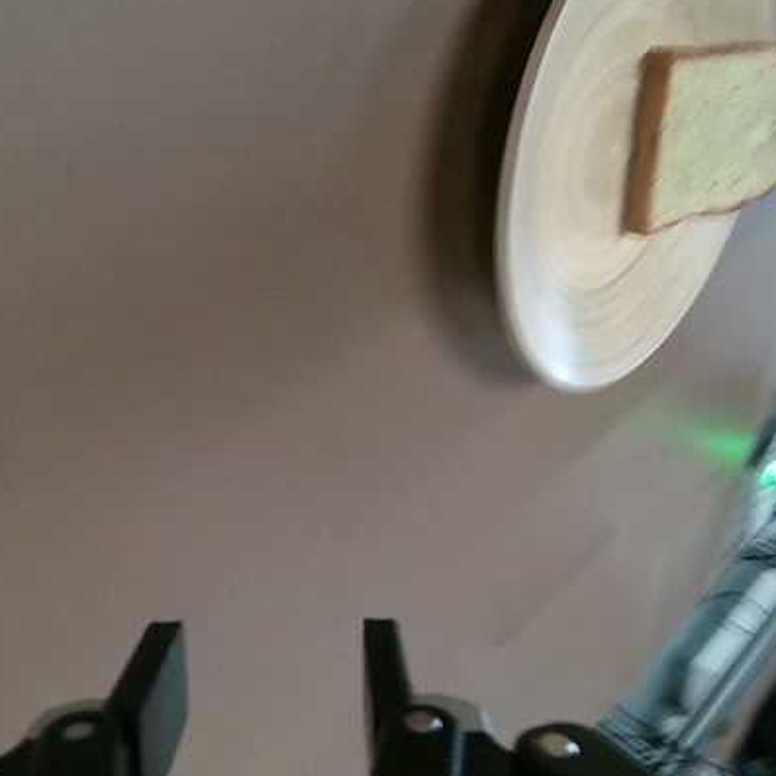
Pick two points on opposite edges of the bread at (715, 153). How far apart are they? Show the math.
Real size ≈ 11.4 cm
Opposite edges: (708, 214), (729, 45)
Apparent size = √((729 - 708)² + (214 - 45)²) = 170 px
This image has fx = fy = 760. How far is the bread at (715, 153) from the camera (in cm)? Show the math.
Distance = focal length × real size / apparent size = 760 × 11.4 / 170 = 51.0 cm
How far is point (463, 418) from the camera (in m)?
0.487
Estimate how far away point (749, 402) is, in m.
0.907
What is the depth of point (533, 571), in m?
0.642
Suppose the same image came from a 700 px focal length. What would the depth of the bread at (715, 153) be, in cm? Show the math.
Distance = focal length × real size / apparent size = 700 × 11.4 / 170 = 46.9 cm
